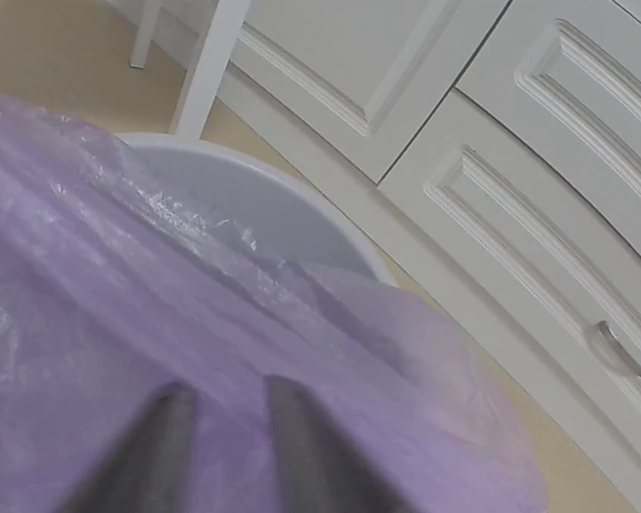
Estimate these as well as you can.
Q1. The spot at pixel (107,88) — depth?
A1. 53.3 cm

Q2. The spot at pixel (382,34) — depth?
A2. 45.3 cm

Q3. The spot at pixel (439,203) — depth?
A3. 53.0 cm

